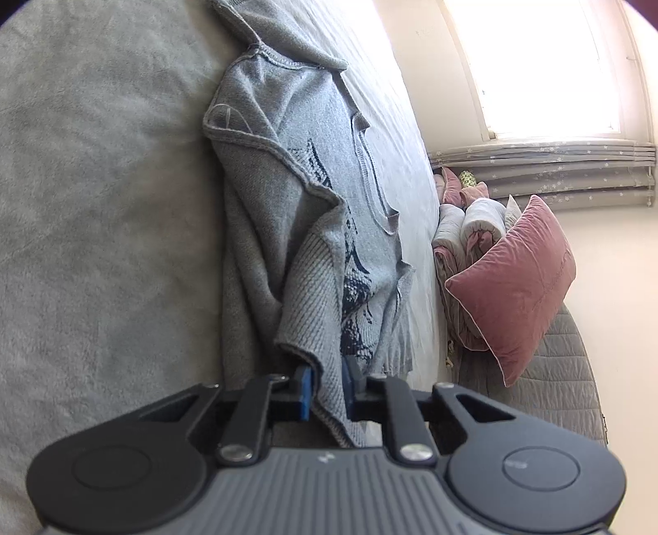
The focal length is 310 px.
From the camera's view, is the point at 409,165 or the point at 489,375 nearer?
the point at 409,165

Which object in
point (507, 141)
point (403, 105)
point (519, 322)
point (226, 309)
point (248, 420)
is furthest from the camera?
point (507, 141)

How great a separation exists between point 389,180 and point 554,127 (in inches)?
95.88

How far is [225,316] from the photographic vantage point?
0.495 feet

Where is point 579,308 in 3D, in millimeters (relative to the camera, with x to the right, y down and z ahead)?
(1340, 91, 1219)

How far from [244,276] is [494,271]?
33.59 inches

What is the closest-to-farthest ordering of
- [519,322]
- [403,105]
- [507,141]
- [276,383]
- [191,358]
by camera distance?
1. [276,383]
2. [191,358]
3. [519,322]
4. [403,105]
5. [507,141]

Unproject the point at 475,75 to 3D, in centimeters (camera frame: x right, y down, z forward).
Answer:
(114.5, -164.9, 172.0)

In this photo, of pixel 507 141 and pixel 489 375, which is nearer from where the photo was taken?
pixel 489 375

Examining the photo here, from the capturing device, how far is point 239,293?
155 mm

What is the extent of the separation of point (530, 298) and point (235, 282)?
0.925 metres

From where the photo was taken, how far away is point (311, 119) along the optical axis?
0.262 meters

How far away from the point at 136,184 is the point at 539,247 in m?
1.074

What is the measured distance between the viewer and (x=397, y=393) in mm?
93

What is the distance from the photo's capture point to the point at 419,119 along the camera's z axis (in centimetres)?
198.4

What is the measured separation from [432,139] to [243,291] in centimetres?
236.4

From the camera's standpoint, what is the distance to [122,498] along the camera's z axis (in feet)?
0.126

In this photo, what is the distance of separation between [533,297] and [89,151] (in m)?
1.022

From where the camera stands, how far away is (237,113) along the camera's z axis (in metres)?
0.149

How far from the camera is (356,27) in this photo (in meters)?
0.521

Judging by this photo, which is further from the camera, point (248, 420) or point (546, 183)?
point (546, 183)

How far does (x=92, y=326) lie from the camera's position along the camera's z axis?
89 millimetres

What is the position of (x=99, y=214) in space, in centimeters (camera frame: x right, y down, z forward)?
(-8.9, -3.0, 9.4)
